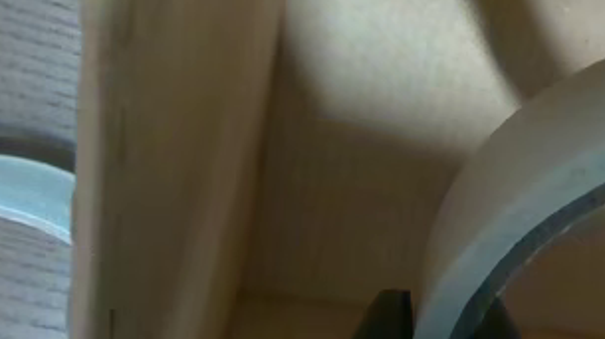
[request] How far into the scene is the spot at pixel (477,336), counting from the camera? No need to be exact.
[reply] 0.08 m
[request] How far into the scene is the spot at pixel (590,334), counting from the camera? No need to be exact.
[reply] 0.18 m
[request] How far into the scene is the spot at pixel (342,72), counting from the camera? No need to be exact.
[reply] 0.16 m
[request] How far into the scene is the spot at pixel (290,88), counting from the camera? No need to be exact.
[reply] 0.16 m
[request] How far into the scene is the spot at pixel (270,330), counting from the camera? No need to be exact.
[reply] 0.17 m
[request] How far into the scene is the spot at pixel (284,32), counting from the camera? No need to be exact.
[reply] 0.15 m
